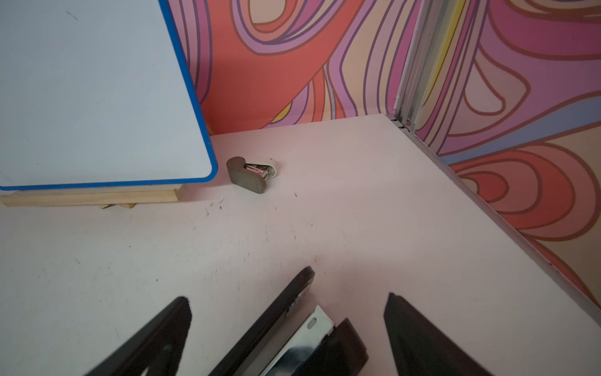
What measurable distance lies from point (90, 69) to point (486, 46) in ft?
1.56

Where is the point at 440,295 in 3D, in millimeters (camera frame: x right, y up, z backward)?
(127, -86, -180)

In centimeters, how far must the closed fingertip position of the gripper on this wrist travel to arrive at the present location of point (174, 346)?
4.9

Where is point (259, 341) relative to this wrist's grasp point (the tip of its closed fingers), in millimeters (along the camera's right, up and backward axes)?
(-23, -47, -48)

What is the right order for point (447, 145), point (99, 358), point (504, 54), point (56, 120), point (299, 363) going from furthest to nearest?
1. point (447, 145)
2. point (504, 54)
3. point (56, 120)
4. point (99, 358)
5. point (299, 363)

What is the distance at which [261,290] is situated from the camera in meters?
0.19

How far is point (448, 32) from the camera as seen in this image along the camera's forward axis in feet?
1.14

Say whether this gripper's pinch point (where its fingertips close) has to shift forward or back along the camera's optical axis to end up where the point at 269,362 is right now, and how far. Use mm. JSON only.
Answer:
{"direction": "forward", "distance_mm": 58}

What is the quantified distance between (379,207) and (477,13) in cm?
30.4

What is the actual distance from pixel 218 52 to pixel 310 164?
0.818ft

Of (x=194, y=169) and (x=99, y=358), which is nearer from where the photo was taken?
(x=99, y=358)

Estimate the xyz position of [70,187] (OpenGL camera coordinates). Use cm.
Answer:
(-27.6, 0.0, -26.1)

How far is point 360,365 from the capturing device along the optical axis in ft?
0.44

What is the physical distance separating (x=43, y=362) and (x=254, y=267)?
0.543ft

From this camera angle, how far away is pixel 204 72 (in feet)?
1.26

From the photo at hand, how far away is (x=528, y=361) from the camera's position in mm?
148

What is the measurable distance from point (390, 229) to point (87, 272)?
316mm

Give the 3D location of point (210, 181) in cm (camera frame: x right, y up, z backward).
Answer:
(-11.8, 0.8, -30.3)

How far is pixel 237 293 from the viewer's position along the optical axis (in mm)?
188

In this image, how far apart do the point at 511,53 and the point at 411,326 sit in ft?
1.19

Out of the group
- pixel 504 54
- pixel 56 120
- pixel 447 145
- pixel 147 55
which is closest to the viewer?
pixel 147 55

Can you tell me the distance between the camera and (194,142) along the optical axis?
0.23 m

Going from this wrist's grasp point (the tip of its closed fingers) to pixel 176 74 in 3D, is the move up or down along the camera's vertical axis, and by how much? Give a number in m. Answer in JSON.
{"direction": "up", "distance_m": 0.148}

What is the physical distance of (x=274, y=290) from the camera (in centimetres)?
18.9

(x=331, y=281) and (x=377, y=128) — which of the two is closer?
(x=331, y=281)

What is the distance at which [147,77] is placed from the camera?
196 millimetres

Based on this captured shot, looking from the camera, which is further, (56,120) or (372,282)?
(56,120)
